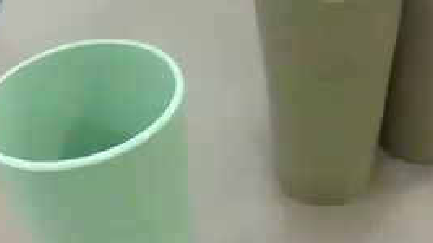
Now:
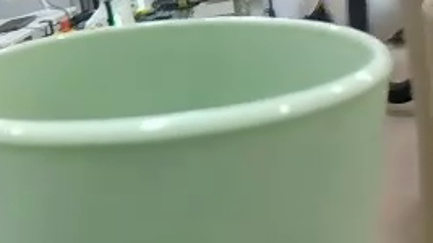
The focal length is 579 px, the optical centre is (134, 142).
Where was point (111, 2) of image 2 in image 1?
out of view
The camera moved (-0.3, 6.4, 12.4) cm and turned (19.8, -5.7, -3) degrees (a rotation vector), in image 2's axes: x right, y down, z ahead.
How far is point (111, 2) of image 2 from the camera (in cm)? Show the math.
Same point in image 1: out of view, so can't triangulate
Estimated depth ≈ 224.3 cm
